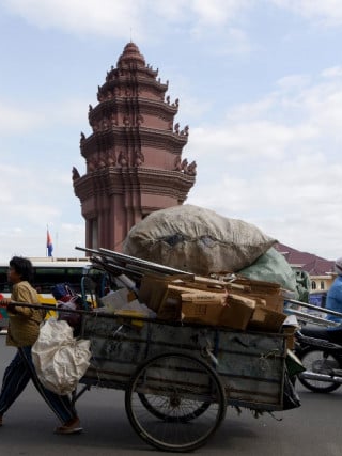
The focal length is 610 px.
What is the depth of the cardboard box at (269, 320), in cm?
464.1
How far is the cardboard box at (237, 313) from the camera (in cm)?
454.7
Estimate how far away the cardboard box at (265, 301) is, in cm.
473.4
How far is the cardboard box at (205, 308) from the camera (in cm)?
452.7
